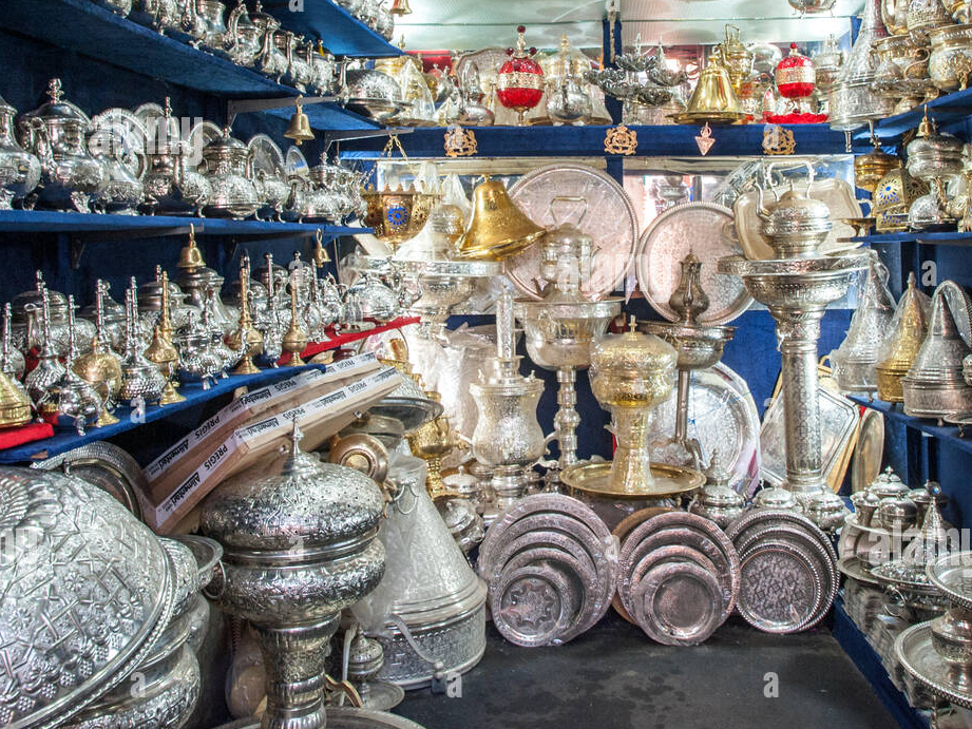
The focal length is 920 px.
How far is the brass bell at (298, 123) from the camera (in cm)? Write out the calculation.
Opposite edges: (297, 97), (311, 140)
Actual span ≈ 15.5 cm
Span in pixels = sqrt((311 - 297)^2 + (140 - 97)^2) = 45 px
Distance = focal length * actual span / span in pixels = 920 * 15.5 / 45 = 316.9 cm
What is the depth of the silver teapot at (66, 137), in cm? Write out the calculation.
Opposite edges: (49, 83), (91, 211)
Actual span ≈ 27.0 cm
Span in pixels = sqrt((91 - 49)^2 + (211 - 83)^2) = 135 px
Distance = focal length * actual span / span in pixels = 920 * 27.0 / 135 = 184.0 cm
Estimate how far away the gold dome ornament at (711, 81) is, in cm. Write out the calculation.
Opposite edges: (716, 45), (716, 124)
Actual span ≈ 34.1 cm
Span in pixels = 124 - 45 = 79 px
Distance = focal length * actual span / span in pixels = 920 * 34.1 / 79 = 397.1 cm
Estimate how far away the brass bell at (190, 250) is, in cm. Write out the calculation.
Opposite edges: (190, 226), (203, 267)
Actual span ≈ 11.9 cm
Span in pixels = sqrt((203 - 190)^2 + (267 - 226)^2) = 43 px
Distance = focal length * actual span / span in pixels = 920 * 11.9 / 43 = 254.6 cm
